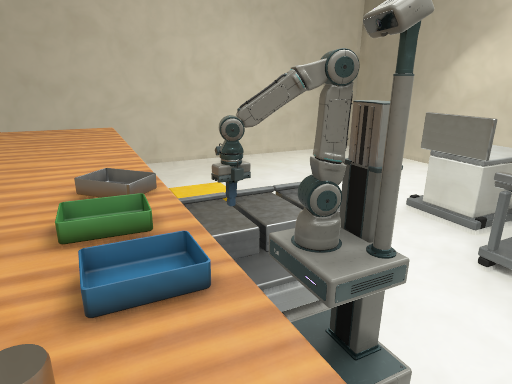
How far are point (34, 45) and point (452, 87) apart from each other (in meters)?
5.561

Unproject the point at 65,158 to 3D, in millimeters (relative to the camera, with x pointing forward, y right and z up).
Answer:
(1506, -806, 142)

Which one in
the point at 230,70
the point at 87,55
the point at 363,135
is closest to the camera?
the point at 363,135

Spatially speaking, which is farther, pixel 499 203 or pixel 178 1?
pixel 178 1

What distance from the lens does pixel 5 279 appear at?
0.602 meters

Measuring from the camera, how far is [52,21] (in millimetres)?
4370

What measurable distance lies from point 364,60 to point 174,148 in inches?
149.58

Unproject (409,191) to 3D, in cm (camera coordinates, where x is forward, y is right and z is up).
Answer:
(416.1, 179.5, 0.6)

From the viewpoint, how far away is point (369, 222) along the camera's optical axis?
1.159 m

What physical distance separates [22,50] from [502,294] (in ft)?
17.623

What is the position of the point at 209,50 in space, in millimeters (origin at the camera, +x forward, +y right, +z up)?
(5320, -695, 2116)

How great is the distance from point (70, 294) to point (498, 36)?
552.8cm

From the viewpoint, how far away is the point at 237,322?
502 millimetres

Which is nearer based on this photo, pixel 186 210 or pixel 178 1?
pixel 186 210

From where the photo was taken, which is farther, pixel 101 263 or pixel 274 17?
pixel 274 17

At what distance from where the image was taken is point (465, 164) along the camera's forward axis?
123.02 inches

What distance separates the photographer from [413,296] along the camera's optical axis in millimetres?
2130

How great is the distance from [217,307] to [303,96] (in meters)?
6.097

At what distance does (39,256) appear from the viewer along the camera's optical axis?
680 mm

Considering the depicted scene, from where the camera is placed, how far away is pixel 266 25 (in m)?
5.613

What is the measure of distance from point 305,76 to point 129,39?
4.588 metres

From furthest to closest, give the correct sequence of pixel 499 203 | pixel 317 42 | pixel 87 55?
pixel 317 42, pixel 87 55, pixel 499 203

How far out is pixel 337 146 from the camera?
3.455 ft
